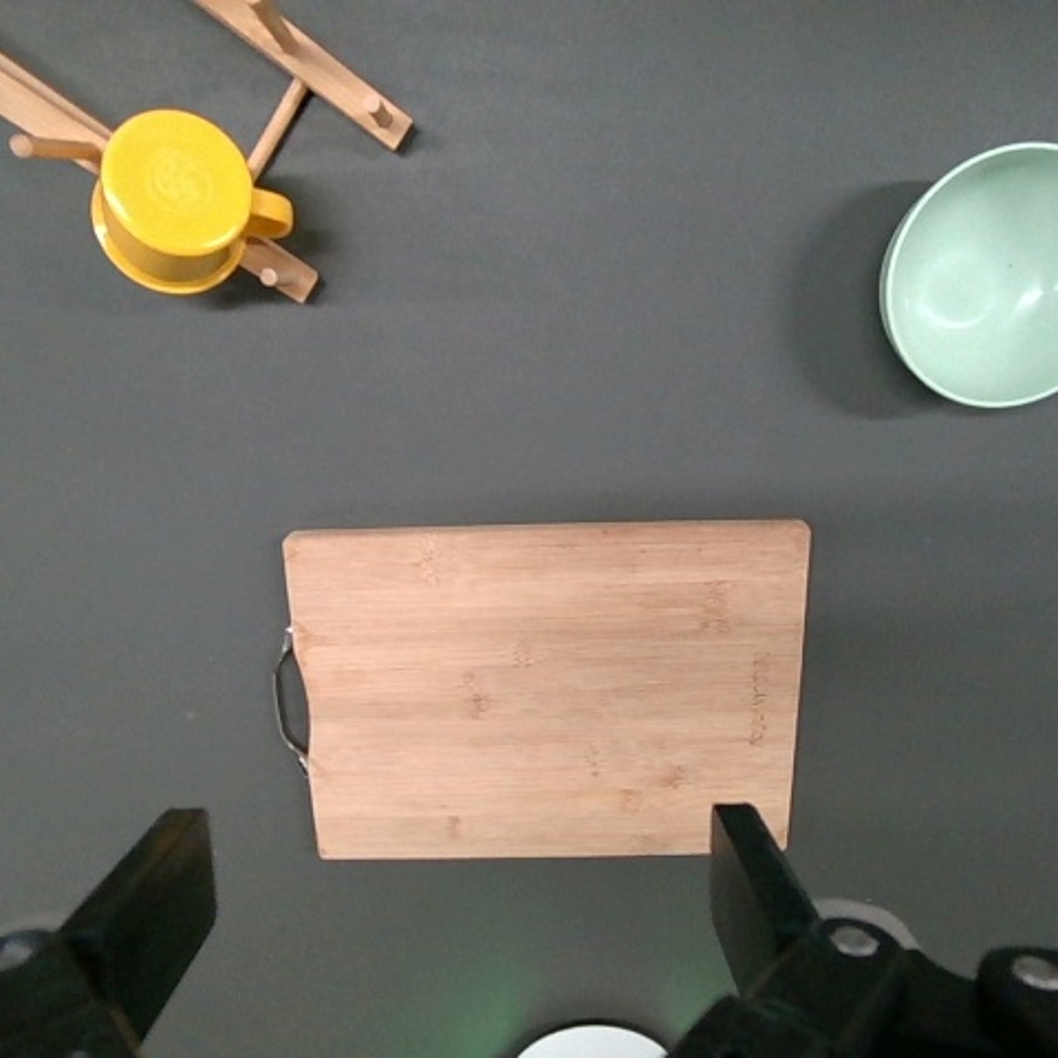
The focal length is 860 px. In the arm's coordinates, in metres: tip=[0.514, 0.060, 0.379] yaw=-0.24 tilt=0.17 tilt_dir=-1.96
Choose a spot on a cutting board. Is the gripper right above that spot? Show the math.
Cutting board: pixel (545, 686)
Going straight down, the gripper lands at: (516, 480)
Offset right in the image ≈ 0.017 m
Offset up in the image ≈ -0.136 m
Image right, in the arm's axes = (cos(yaw), sin(yaw)) = (cos(-0.24), sin(-0.24)) = (0.971, -0.238)
Image up, in the arm's axes = (-sin(yaw), cos(yaw)) = (0.238, 0.971)
Move = offset right * image right + offset up * image up = 0.017 * (0.971, -0.238) + (-0.136) * (0.238, 0.971) = (-0.016, -0.136) m
New position = tip + move = (0.514, 0.060) + (-0.016, -0.136) = (0.498, -0.076) m
Distance to move = sqrt((-0.016)^2 + (-0.136)^2) = 0.137 m
Lined up (within 0.02 m)? 0.137 >= 0.02, so no
